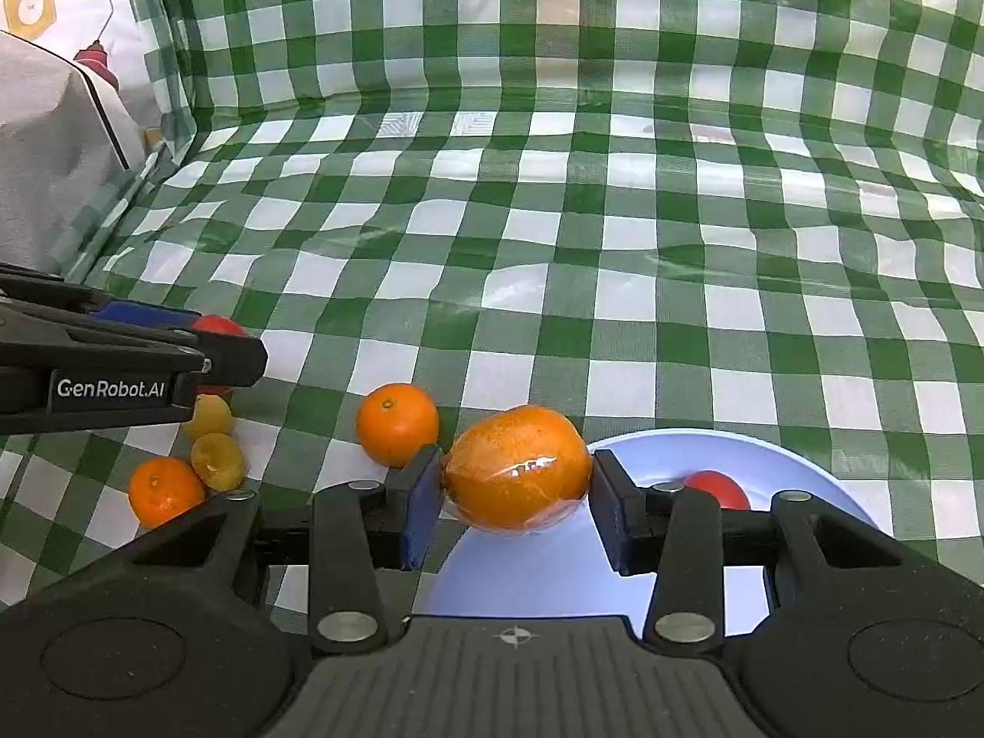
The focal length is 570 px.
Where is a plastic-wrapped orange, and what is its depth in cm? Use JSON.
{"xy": [520, 468], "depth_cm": 13.1}
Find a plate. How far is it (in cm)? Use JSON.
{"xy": [554, 571], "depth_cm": 21.8}
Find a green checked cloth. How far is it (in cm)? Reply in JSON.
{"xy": [741, 122], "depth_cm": 41.9}
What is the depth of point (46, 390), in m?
0.088
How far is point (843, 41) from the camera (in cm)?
35.9
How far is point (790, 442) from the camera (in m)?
0.250
